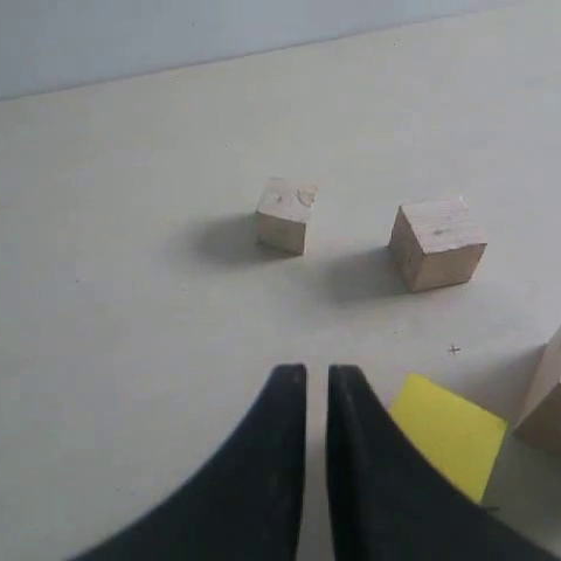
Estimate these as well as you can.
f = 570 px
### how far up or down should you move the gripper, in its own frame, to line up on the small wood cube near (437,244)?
6.3 cm down.

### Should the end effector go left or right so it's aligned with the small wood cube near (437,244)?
Right.

